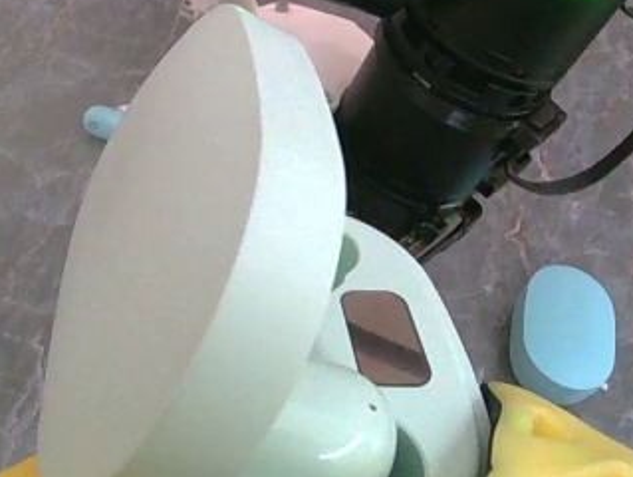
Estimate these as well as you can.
Is the point at (163, 12) nearer to the camera than the point at (318, 112), or the other way round?
Answer: I'd say the point at (318, 112).
between the point at (399, 140) and the point at (46, 122) which is further from camera
Answer: I think the point at (46, 122).
how much further back is the point at (42, 148) compared to the point at (104, 269)
Report lengths in cm.
Answer: About 29.4 centimetres.
Tell me the distance from the viewpoint to the point at (94, 231). Report lengths in cm.
Answer: That's 8.7 centimetres.
Judging from the image, how far is the point at (42, 148) from the point at (318, 112) (cm)?
Answer: The distance is about 33.8 centimetres.
What is the Euclidean distance between the point at (399, 140) and the point at (104, 269) (cm)?
Answer: 18.2 centimetres
I'd like to know the distance between the point at (94, 231) and the point at (46, 122). Report lengths in cm.
Answer: ~31.9 centimetres
